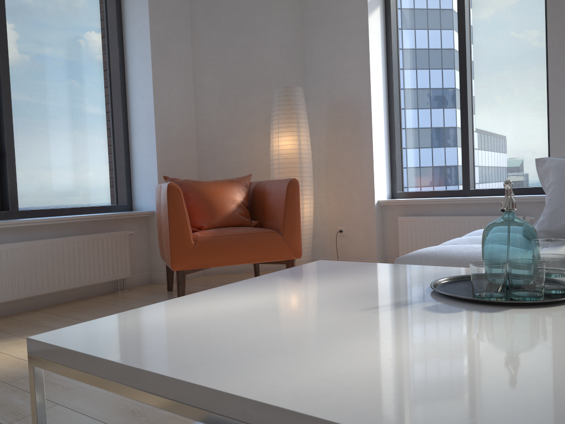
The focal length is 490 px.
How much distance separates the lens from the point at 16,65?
11.5 feet

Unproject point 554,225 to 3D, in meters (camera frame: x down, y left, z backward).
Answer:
(0.06, -1.26, -2.26)

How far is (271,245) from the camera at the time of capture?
3.17m

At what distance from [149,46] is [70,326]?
11.0 feet

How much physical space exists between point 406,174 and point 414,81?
816 mm

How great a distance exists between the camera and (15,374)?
2.03 meters

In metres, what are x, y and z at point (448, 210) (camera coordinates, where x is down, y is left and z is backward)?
(-0.01, -1.32, -3.89)

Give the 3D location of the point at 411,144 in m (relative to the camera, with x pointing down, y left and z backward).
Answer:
(-0.60, -1.15, -4.35)

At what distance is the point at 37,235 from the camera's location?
130 inches

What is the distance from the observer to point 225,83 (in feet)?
14.2

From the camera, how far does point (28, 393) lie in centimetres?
182

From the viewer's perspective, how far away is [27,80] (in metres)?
3.57

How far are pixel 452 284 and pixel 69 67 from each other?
3.58 metres

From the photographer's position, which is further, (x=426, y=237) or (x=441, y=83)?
(x=441, y=83)

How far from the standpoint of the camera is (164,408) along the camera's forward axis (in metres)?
0.72

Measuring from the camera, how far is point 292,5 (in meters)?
4.39

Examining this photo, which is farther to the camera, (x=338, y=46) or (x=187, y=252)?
(x=338, y=46)

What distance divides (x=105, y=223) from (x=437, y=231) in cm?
257

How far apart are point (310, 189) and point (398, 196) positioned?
2.86 feet

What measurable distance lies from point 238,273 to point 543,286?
136 inches

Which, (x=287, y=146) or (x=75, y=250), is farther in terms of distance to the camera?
(x=287, y=146)

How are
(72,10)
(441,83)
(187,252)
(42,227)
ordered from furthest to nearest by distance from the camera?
(441,83)
(72,10)
(42,227)
(187,252)

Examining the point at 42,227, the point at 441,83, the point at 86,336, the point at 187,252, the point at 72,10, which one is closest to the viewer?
the point at 86,336
